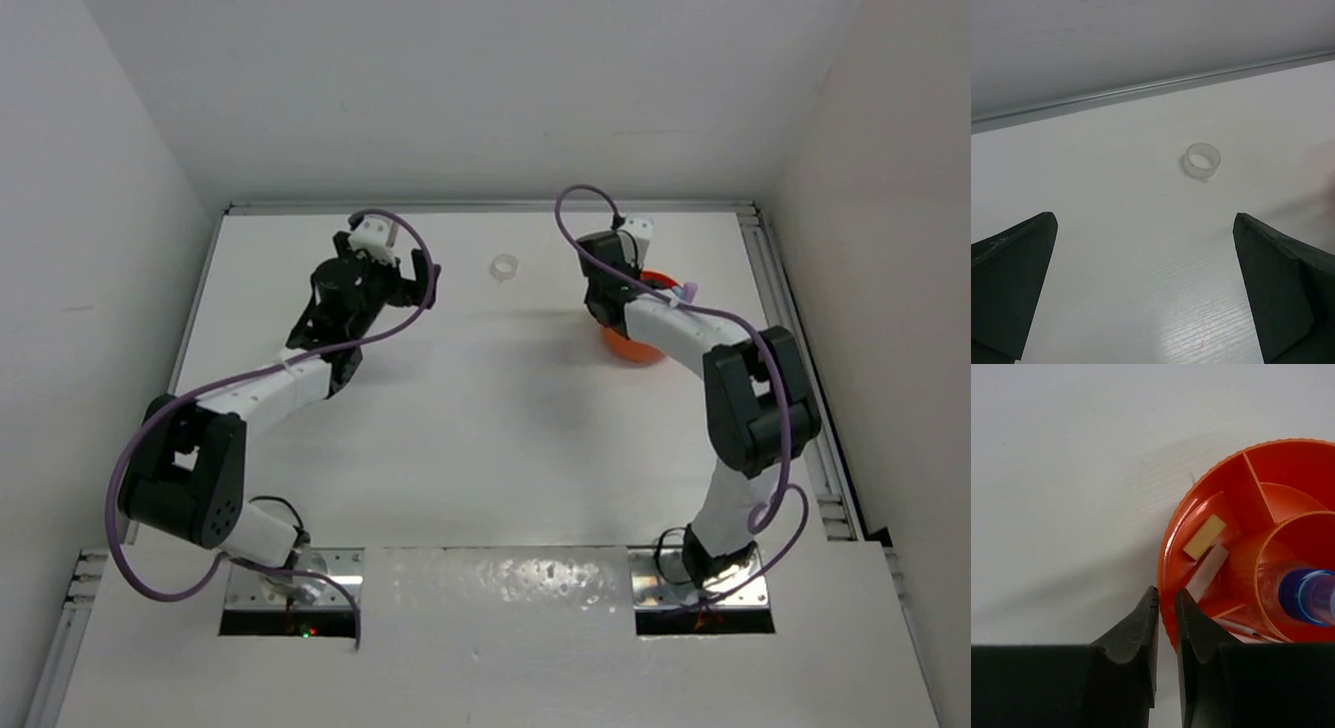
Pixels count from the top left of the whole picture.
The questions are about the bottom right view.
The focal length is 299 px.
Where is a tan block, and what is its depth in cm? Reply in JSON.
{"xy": [1204, 537], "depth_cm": 19.3}
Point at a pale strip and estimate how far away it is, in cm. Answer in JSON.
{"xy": [1207, 570], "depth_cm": 19.4}
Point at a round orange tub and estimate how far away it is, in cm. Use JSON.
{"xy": [1289, 444], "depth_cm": 16.0}
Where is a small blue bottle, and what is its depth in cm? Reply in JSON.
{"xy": [1327, 595], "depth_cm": 9.9}
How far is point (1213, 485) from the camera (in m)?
0.181
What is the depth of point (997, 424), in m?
0.255
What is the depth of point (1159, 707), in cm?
23.9
